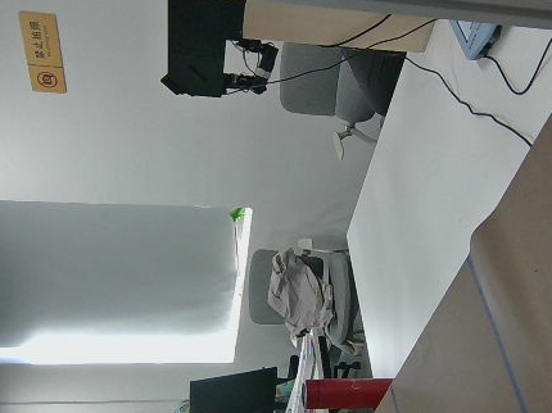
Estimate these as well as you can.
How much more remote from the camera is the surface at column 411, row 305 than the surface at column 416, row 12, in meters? Around 0.8 m deeper.
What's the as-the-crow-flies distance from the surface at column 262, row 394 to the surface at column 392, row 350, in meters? Somewhere around 0.9 m.
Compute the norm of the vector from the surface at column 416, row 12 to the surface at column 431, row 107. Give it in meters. Close to 0.8 m.
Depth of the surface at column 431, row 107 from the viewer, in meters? 1.2 m or so.
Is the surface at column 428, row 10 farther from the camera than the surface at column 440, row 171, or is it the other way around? It's the surface at column 440, row 171.
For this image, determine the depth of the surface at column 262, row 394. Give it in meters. Somewhere near 2.2 m.
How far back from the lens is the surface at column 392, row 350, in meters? 1.4 m from the camera.
